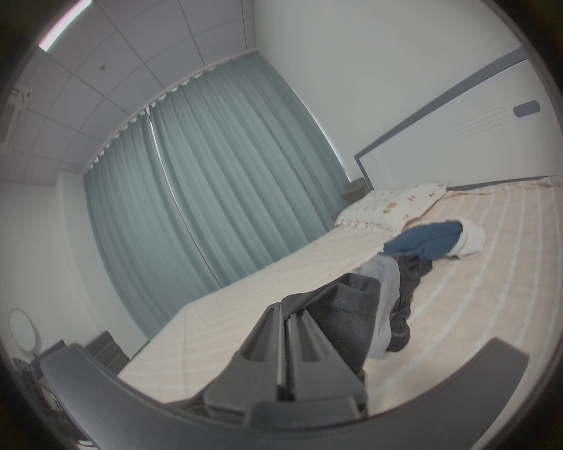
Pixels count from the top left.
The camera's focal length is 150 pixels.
Please tell me the depth of the spot at (275, 166) as seen from the camera. A rough figure will do.
=> about 5 feet
Verify: the spot at (247, 197) has smaller depth from the camera than the spot at (404, 320). Return a boolean.
=> false
i need the depth for the spot at (252, 267)
A rough figure will do.
=> about 5 feet
Along the viewing direction, how far away is the spot at (367, 188)? A rough figure will do.
=> about 4 feet
What is the depth value of the spot at (246, 140)? A rough figure will do.
=> about 5 feet
